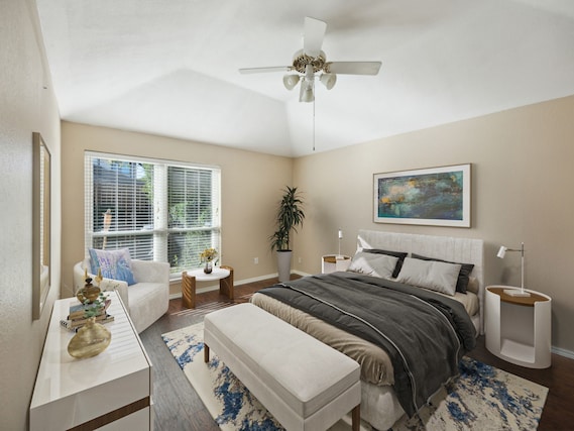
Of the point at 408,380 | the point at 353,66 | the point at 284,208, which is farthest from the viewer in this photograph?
the point at 284,208

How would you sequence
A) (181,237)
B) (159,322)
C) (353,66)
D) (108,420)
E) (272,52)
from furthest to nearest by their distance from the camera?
1. (181,237)
2. (159,322)
3. (272,52)
4. (353,66)
5. (108,420)

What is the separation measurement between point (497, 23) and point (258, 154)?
3.92 m

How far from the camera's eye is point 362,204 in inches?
175

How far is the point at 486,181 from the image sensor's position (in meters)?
3.09

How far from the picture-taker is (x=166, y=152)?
4.14 meters

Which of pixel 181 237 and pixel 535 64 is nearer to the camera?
pixel 535 64

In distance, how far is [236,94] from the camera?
11.8 ft

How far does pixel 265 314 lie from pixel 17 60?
2230mm

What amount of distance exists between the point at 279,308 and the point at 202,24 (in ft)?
8.47

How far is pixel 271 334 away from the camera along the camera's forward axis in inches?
79.9

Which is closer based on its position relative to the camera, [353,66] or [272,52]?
[353,66]

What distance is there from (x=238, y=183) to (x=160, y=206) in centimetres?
143

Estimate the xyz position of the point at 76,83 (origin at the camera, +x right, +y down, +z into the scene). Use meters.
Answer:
(-2.02, -1.27, 2.51)

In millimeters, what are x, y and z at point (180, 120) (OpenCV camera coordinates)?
(-1550, -1376, 3780)

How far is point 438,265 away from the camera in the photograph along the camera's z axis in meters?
3.02

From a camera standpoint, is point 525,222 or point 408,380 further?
point 525,222

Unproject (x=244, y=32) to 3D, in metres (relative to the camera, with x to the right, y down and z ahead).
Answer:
(-0.38, -1.63, 2.32)

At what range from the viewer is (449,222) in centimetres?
337

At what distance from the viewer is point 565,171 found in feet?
8.43

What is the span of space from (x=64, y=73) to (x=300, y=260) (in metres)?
4.58

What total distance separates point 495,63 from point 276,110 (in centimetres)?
280

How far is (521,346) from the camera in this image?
267 centimetres
